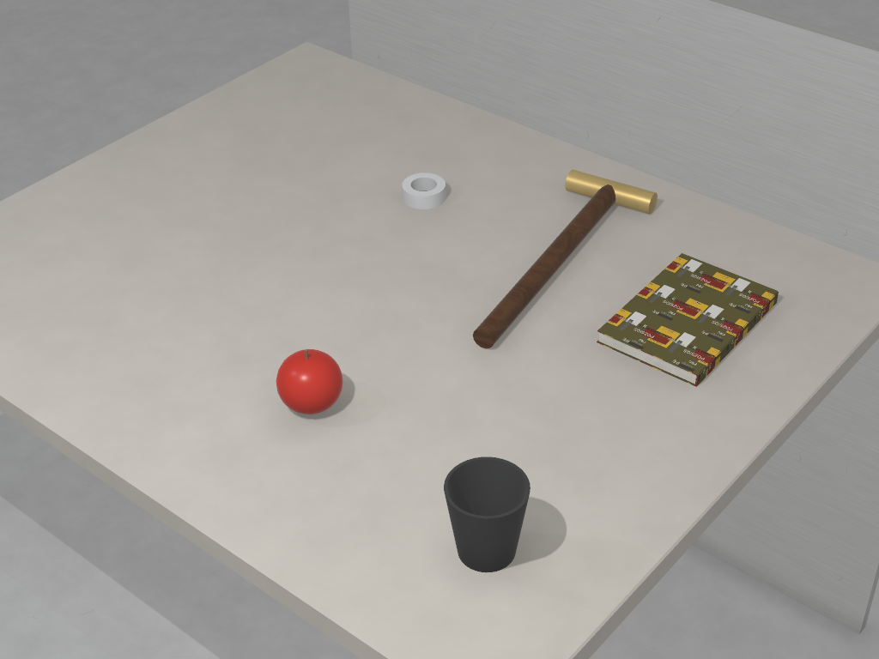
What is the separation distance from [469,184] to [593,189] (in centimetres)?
15.7

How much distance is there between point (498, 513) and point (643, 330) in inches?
12.35

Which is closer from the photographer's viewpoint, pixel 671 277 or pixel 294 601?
pixel 294 601

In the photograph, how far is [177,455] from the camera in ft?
4.334

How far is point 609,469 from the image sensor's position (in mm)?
1294

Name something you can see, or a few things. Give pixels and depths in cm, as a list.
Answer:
- cup (487,497): 121.5 cm
- hammer (563,246): 154.3 cm

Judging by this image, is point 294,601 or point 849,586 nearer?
point 294,601

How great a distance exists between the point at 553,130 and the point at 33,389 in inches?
33.48

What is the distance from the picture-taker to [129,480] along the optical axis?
1296mm

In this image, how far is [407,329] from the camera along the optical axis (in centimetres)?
146.8

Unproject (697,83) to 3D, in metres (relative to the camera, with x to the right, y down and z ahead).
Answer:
(0.327, -0.311, 1.719)

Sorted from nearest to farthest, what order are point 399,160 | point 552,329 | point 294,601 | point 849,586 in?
point 294,601 < point 552,329 < point 399,160 < point 849,586

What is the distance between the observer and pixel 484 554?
1.177 m

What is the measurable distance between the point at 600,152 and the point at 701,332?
521 millimetres

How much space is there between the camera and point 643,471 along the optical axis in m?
1.292

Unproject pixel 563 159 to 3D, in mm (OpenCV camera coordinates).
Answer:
(159, -218, 1736)

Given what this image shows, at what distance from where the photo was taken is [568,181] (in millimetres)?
1659

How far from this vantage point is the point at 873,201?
5.371 feet
